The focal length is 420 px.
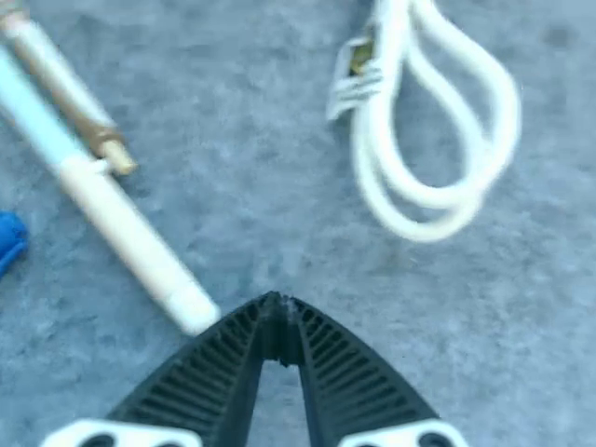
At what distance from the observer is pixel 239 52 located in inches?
5.76

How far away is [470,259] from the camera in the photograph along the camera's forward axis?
13.3cm

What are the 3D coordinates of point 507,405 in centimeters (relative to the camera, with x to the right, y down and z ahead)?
(5.9, 5.4, 12.6)

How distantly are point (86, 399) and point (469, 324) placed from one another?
0.122 meters

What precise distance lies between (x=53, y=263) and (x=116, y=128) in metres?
0.049

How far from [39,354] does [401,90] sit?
146 millimetres

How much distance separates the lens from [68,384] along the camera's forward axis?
0.133 m

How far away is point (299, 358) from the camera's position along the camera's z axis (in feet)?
0.360

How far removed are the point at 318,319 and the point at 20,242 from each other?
0.099 metres

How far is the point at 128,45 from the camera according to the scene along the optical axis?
148 mm

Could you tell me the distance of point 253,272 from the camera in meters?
0.135

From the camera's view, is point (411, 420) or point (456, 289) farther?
point (456, 289)

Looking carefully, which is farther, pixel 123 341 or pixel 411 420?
pixel 123 341

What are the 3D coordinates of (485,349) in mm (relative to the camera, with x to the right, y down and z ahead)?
(53, 38, 128)

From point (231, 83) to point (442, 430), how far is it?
0.121 m

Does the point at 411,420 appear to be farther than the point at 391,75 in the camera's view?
No

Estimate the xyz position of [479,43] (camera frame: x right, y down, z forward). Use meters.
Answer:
(0.058, -0.061, 0.143)

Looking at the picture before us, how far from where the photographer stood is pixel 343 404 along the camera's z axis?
3.35 inches

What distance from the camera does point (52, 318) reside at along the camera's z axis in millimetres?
136

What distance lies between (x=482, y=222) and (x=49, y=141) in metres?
0.140

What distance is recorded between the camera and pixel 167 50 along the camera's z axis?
5.81 inches
